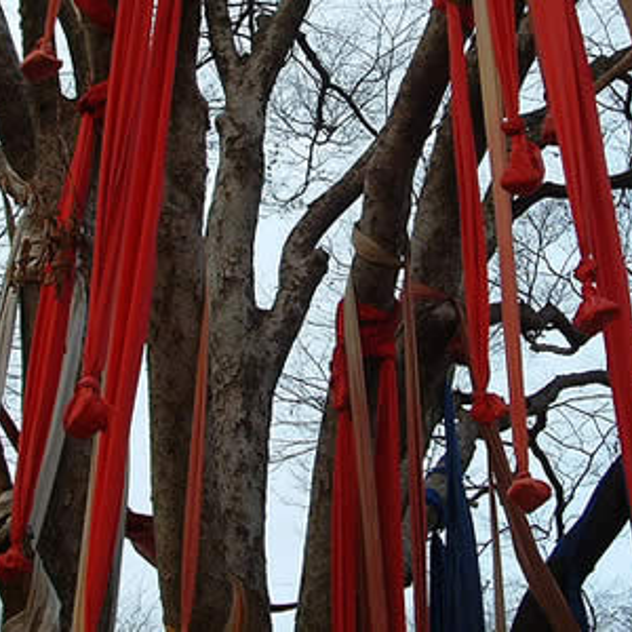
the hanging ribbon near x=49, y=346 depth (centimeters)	495
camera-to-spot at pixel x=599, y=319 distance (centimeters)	412
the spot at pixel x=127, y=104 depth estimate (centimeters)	482
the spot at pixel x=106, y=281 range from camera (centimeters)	459
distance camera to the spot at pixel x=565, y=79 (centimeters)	447
